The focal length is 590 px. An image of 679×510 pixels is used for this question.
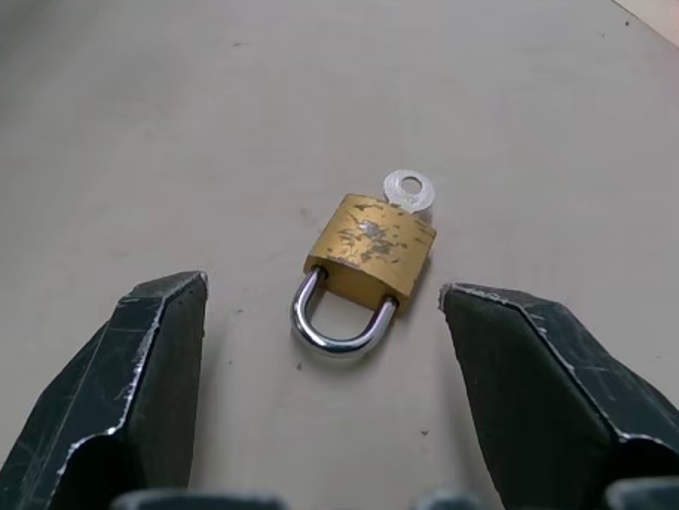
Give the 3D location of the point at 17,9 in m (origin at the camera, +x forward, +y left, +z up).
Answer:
(0.188, 0.108, 0.083)

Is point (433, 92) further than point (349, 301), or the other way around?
point (433, 92)

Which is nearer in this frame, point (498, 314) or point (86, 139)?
point (498, 314)

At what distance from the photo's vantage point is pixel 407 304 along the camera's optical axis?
0.132 metres

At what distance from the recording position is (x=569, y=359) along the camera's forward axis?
0.073 meters

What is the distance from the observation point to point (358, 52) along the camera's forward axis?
0.680 feet

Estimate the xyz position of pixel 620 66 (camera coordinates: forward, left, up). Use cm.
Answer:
(23.4, -10.6, 7.2)

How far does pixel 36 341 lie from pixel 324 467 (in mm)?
61

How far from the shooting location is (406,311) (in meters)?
0.132

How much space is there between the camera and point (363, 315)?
0.426 feet

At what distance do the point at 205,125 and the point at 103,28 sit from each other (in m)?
0.060

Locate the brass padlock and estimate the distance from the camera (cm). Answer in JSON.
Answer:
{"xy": [367, 257], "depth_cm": 12.6}

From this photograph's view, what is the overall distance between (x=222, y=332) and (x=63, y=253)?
41 millimetres

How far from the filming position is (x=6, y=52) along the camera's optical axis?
171 mm

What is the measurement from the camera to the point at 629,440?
0.064 m

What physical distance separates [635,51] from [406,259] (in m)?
0.175

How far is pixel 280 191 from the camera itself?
153mm

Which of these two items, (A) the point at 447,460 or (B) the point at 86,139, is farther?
(B) the point at 86,139
